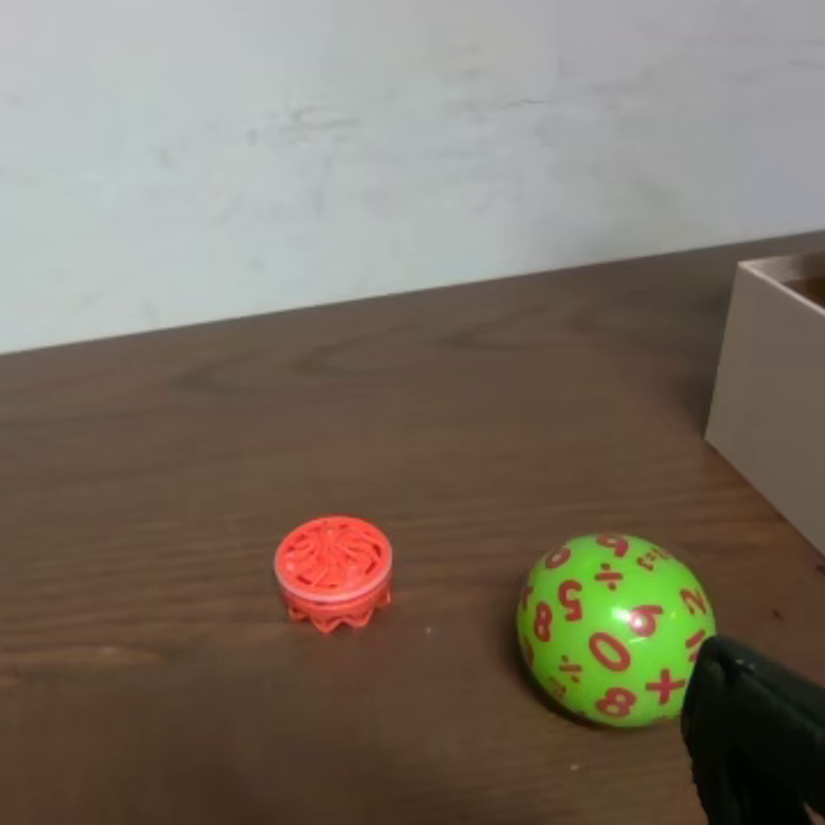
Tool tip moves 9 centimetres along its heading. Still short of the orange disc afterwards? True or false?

True

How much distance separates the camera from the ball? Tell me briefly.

About 23.4 centimetres.

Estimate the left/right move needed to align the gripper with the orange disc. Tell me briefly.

For the orange disc: 0.5 centimetres to the right.

